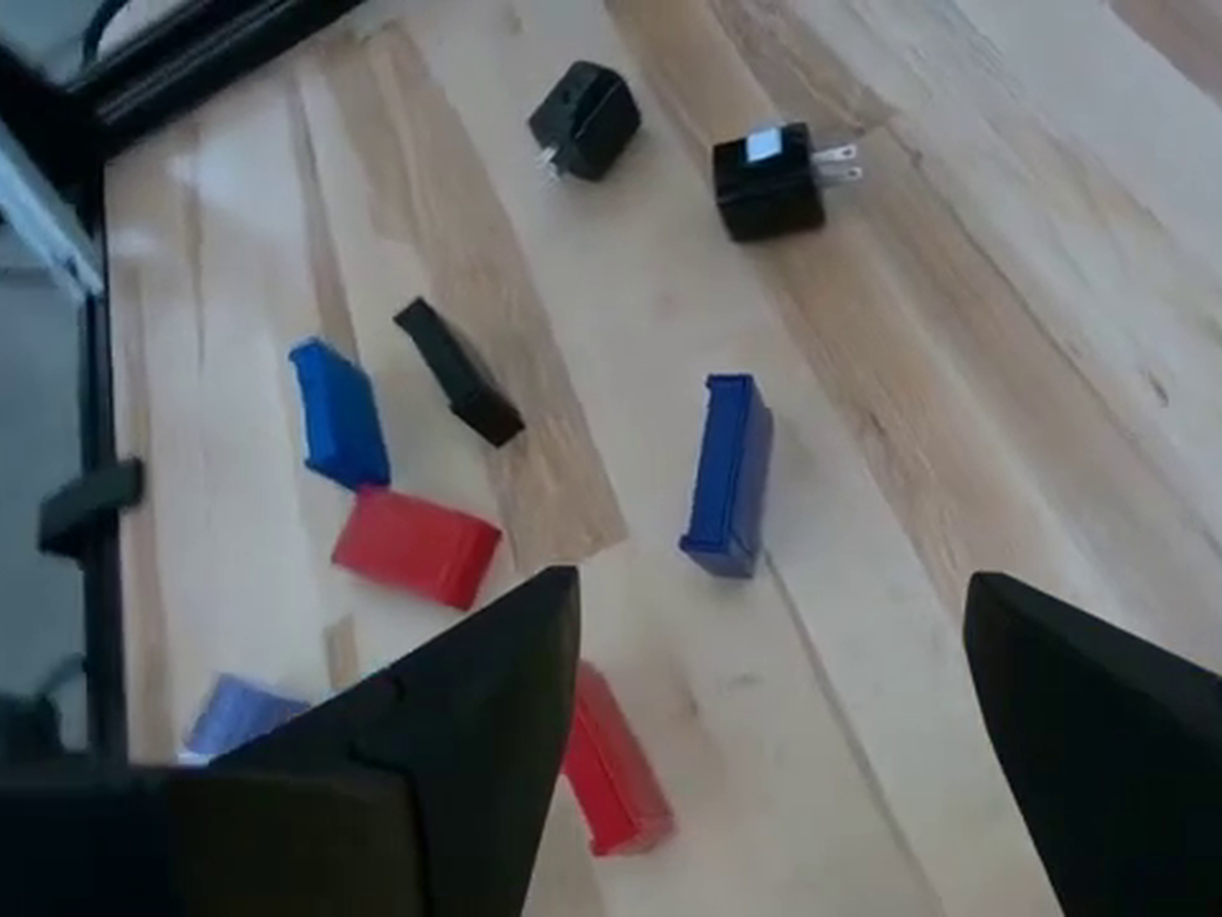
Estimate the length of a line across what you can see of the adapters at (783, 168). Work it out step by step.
Physical span ≈ 3.9 cm
Edges: (774, 129), (799, 230)
Span in the image = √((799 − 774)² + (230 − 129)²) = 104 px
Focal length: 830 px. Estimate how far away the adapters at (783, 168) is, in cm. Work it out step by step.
Distance = focal length × physical span / span in the image = 830 × 3.9 / 104 = 31.1 cm
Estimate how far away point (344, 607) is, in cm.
33.4
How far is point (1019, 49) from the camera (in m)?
0.338
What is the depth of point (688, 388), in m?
0.324
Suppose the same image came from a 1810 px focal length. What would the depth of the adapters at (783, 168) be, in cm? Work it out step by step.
Distance = focal length × physical span / span in the image = 1810 × 3.9 / 104 = 67.9 cm
